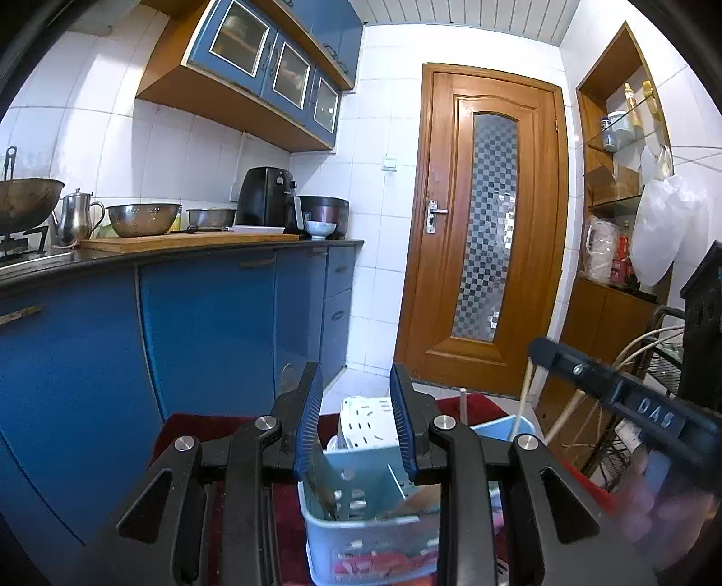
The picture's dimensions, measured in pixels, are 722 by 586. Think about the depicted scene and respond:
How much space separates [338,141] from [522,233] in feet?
3.877

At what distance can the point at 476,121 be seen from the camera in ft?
4.013

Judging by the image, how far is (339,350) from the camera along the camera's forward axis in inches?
62.53

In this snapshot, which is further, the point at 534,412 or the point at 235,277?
the point at 534,412

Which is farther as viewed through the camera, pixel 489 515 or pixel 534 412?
pixel 534 412

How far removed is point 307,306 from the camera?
1105mm

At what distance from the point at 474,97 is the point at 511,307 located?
4.059 feet

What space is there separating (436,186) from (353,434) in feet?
4.610

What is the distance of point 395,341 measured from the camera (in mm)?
1628

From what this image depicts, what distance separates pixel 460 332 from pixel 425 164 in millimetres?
962

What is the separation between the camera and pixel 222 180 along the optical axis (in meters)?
1.107

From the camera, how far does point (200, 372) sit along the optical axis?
57.8 centimetres

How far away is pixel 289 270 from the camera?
3.012 feet

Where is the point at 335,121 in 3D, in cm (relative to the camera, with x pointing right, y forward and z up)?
(-14.9, 140.0, 106.2)

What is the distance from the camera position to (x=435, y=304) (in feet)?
4.936

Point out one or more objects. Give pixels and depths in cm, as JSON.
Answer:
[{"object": "blue utensil caddy", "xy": [361, 532], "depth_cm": 11.2}]

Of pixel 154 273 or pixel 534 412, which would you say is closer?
pixel 154 273

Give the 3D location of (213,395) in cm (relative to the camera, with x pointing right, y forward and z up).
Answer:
(-38.7, 62.9, -24.9)
